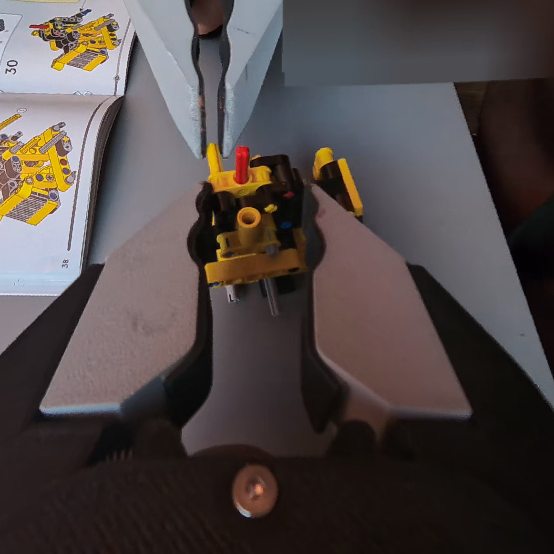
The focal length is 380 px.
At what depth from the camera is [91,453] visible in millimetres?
61

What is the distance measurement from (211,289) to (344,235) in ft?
0.291

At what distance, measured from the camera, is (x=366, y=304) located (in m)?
0.085

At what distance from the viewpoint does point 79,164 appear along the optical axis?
6.82 inches

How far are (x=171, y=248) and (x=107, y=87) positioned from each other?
171 mm

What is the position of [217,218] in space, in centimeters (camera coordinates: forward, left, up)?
(13.1, 2.1, 2.2)

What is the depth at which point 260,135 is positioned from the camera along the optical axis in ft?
0.680

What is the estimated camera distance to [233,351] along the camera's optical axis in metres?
0.168

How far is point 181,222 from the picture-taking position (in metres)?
0.106

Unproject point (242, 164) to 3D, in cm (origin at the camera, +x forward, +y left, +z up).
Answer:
(12.7, 1.2, 4.0)

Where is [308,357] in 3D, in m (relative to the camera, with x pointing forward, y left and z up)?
(0.077, -0.006, -0.014)

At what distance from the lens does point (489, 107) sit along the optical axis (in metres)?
0.225

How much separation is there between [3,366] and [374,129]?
0.206m

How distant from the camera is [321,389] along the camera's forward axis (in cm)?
7.7

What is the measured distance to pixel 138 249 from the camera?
0.097 m
